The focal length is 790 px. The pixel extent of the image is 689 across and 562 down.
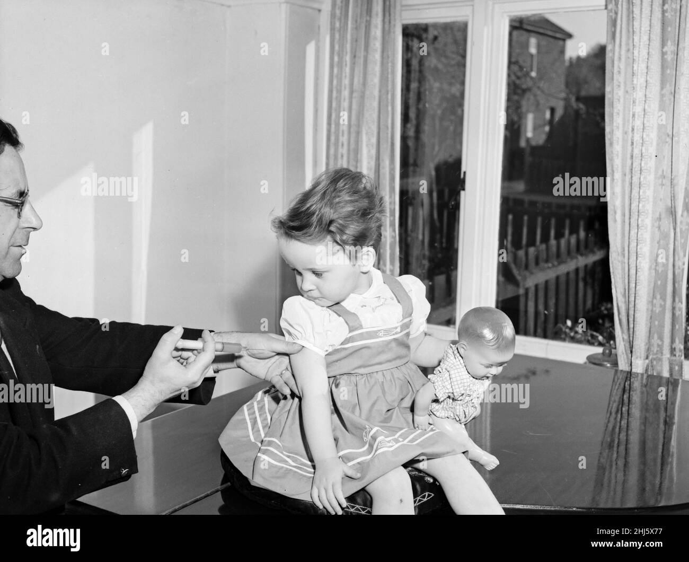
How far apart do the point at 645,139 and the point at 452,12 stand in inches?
62.3

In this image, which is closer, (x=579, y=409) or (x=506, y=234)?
(x=579, y=409)

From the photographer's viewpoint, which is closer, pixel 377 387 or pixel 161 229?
pixel 377 387

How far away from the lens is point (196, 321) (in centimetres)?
530

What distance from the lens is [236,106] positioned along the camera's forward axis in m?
5.32

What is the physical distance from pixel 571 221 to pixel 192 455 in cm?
377

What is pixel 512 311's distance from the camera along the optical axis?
5.42 meters

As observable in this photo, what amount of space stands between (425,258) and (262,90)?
1620 millimetres

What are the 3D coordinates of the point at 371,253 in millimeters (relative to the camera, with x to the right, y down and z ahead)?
(66, -67, 1941)

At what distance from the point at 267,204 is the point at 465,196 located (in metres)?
1.33

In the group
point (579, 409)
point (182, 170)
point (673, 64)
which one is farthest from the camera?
point (182, 170)

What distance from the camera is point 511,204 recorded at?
17.3ft

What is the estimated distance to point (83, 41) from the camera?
425 cm

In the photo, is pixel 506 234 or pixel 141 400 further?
pixel 506 234

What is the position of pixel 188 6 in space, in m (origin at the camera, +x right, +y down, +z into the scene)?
(-0.98, -1.73, 4.95)

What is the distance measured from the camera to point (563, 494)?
5.51 ft

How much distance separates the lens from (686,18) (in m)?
4.21

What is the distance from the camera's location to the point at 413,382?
6.36 feet

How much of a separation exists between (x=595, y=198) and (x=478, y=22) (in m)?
1.35

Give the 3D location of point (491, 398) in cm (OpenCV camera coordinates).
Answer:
(44, 36, 239)

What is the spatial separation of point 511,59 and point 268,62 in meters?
1.59

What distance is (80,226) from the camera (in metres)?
4.38

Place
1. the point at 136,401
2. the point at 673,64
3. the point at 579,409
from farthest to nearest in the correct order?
the point at 673,64
the point at 579,409
the point at 136,401
